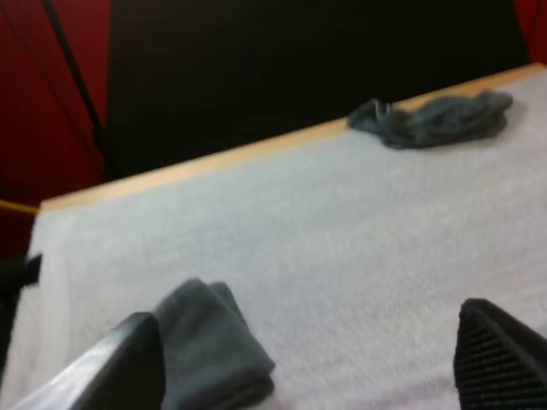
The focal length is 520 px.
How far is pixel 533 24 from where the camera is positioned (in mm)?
1390

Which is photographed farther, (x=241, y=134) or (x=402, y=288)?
(x=241, y=134)

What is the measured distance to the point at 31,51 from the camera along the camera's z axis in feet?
4.275

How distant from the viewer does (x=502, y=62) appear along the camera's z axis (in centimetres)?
143.7

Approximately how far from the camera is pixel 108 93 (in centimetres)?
138.1

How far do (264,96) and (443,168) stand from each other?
0.701 meters

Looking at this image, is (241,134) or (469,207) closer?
(469,207)

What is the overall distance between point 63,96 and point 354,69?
2.518 feet

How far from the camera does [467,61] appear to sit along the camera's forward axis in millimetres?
1406

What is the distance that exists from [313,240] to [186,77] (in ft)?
2.607

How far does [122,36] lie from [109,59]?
0.074 meters

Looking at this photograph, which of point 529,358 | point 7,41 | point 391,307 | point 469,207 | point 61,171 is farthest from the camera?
point 61,171

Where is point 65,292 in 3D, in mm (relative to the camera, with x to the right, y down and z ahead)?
(-292, 104, 697)

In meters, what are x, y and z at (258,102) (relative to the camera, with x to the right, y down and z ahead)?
(-0.070, -0.296, 1.370)

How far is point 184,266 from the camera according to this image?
695 millimetres

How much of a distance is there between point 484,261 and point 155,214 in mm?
481

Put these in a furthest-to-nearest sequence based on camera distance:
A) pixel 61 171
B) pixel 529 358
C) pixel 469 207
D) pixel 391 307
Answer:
pixel 61 171 → pixel 469 207 → pixel 391 307 → pixel 529 358

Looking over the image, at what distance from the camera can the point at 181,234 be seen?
758 millimetres

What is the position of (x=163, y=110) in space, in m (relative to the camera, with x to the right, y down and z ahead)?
(-0.319, -0.273, 1.373)

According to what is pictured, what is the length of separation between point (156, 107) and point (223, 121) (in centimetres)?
17.6

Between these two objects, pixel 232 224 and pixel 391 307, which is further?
pixel 232 224

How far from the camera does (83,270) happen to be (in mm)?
730

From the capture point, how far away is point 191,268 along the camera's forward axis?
691 millimetres
